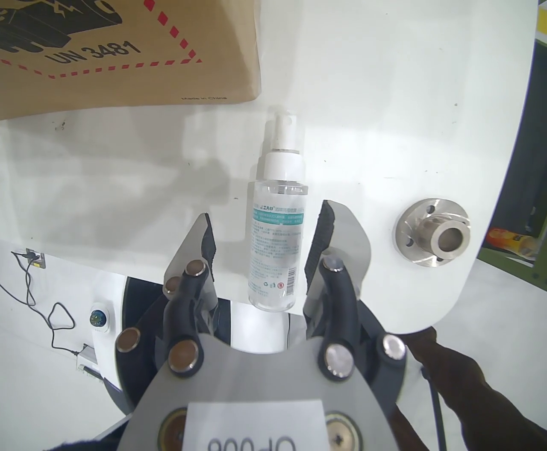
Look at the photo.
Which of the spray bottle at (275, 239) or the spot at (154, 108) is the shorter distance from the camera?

The spray bottle at (275, 239) is closest.

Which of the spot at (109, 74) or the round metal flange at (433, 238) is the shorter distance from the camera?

The spot at (109, 74) is closest.

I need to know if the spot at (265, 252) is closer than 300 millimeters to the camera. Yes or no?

Yes.

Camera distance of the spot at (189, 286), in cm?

It's 8.0 centimeters away.

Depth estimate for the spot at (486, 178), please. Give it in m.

Close to 0.150 meters.

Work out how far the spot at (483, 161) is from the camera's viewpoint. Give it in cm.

Approximately 14.8 centimeters.

